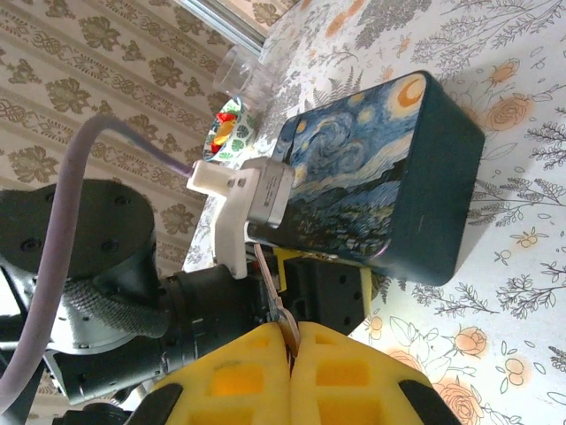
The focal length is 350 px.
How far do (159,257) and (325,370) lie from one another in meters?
0.703

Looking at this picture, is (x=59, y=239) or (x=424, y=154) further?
(x=424, y=154)

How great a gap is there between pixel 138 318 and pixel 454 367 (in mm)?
187

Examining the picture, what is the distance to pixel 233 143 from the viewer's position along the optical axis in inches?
22.00

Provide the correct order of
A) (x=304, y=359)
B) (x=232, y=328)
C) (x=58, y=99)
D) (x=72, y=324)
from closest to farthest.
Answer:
(x=304, y=359) → (x=72, y=324) → (x=232, y=328) → (x=58, y=99)

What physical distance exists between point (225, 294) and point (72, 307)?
8.7 cm

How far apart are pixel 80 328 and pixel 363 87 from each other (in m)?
0.368

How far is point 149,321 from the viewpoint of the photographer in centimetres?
15.0

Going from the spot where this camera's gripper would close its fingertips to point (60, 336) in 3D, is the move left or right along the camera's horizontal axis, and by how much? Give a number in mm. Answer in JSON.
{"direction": "left", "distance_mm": 94}

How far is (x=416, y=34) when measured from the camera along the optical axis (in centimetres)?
35.9

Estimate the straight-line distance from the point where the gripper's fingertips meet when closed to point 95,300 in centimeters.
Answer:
7.8

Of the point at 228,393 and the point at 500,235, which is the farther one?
the point at 500,235

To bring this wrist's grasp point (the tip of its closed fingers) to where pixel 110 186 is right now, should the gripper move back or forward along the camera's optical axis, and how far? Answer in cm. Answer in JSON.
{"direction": "forward", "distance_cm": 6.4}

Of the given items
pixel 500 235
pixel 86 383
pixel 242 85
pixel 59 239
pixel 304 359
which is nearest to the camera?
pixel 304 359

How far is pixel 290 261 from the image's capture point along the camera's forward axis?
0.215m

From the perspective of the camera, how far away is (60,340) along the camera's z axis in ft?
0.468

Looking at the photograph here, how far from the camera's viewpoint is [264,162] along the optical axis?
0.212 meters

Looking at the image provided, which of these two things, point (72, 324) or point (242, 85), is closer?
point (72, 324)

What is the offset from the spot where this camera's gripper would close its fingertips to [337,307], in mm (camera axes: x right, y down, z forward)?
(31, 23, 120)

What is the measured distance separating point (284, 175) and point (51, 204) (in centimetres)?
12.5

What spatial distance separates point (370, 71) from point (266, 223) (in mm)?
275

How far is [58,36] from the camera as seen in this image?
62.5 cm

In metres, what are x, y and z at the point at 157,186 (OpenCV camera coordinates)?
(-0.266, -0.054, 0.717)

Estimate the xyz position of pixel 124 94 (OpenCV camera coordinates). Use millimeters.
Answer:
(-323, -235, 685)

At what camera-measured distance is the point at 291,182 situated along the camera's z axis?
0.223 meters

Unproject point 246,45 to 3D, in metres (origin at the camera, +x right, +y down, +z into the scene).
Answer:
(-0.094, -0.399, 0.823)

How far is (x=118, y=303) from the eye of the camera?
0.135 m
